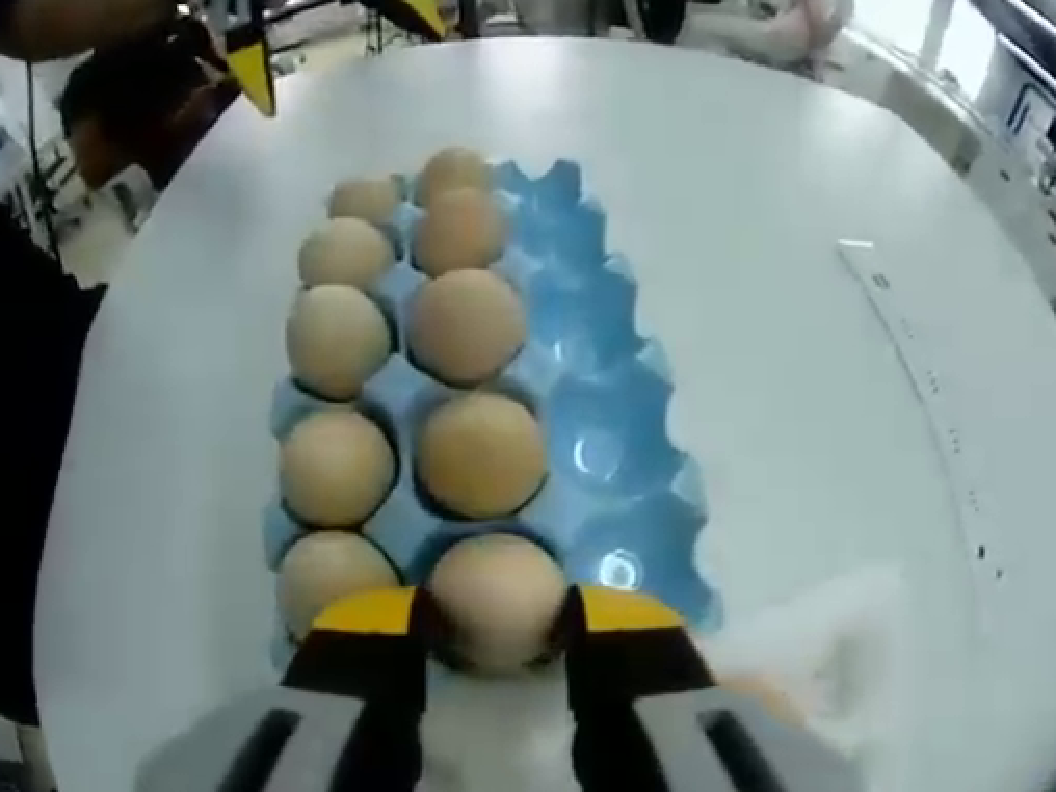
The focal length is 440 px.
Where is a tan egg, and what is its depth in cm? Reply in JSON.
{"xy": [481, 443], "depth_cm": 11.7}
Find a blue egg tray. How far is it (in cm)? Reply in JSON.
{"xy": [620, 504], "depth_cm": 13.4}
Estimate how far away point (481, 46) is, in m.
0.433
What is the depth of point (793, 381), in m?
0.179
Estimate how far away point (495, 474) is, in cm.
11.7
